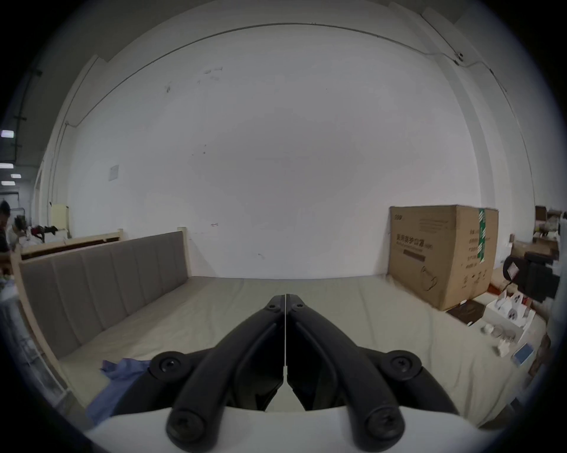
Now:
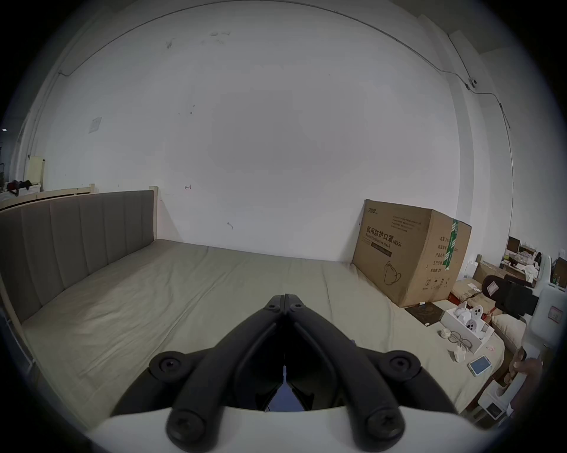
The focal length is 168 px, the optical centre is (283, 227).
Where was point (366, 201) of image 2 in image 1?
[390, 208]
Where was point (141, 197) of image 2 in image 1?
[170, 239]
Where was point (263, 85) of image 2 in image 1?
[267, 115]
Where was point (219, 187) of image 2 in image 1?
[245, 221]
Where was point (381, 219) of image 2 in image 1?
[408, 224]
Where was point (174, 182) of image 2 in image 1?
[201, 221]
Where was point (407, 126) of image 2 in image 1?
[413, 121]
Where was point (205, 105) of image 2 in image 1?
[217, 144]
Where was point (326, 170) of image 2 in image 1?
[346, 185]
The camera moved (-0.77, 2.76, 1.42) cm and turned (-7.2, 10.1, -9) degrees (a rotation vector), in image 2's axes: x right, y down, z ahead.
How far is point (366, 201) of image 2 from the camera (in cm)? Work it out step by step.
Same point in image 1: (390, 208)
Lens distortion: too large to triangulate
Depth by eye ≈ 115.2 cm
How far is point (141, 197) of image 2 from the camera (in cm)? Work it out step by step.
Same point in image 1: (170, 239)
Lens distortion: too large to triangulate
Depth by eye ≈ 79.6 cm
